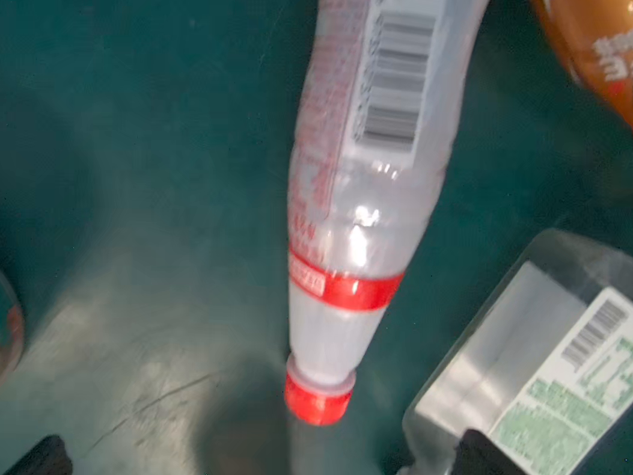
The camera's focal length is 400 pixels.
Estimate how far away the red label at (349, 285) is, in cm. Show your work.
Real size ≈ 3.9 cm
Opposite edges: (290, 273), (393, 295)
Size in the image = √((393 − 290)² + (295 − 273)²) = 105 px
Depth = focal length × real size ÷ size in the image = 400 × 3.9 ÷ 105 = 14.9 cm
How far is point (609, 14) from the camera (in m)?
0.128
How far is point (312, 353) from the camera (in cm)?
16.5
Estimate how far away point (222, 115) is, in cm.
17.2
